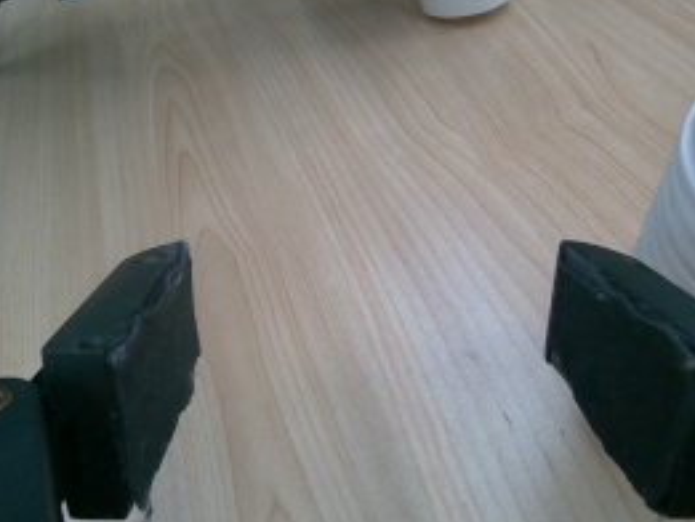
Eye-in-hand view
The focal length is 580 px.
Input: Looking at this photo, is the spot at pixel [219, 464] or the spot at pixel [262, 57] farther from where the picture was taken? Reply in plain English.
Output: That's the spot at pixel [262, 57].
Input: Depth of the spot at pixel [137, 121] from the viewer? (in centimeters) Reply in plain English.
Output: Depth: 32.2 cm.
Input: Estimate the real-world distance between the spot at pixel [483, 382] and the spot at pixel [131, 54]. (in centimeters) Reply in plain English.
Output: I get 30.6 cm.
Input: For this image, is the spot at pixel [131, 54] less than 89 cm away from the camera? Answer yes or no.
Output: yes
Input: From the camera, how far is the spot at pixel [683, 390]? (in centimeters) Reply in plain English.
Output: About 7.2 cm from the camera.
